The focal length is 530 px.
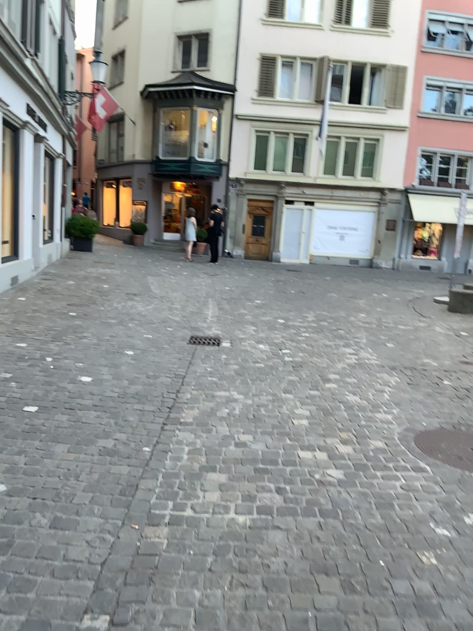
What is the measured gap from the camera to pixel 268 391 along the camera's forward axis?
4270 mm

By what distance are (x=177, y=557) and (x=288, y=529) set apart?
53cm

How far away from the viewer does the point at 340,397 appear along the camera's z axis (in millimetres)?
4223

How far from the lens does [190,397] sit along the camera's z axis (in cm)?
405

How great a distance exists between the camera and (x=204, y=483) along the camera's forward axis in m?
2.73

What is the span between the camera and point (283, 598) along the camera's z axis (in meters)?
1.90

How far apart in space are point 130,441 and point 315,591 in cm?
154

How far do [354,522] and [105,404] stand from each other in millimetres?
1970

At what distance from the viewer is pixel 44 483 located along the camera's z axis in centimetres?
259

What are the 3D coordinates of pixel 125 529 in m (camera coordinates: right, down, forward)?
(-0.47, 0.95, 2.26)

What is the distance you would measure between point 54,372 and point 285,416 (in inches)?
75.7

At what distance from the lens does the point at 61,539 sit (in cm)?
216

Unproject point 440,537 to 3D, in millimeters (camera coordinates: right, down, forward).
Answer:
(918, 1022, 2352)

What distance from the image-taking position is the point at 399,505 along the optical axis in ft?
8.59

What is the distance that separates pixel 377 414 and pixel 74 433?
7.02 ft

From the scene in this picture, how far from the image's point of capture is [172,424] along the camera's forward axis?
137 inches

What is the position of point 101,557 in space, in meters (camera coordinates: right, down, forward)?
(-0.53, 0.98, 2.08)
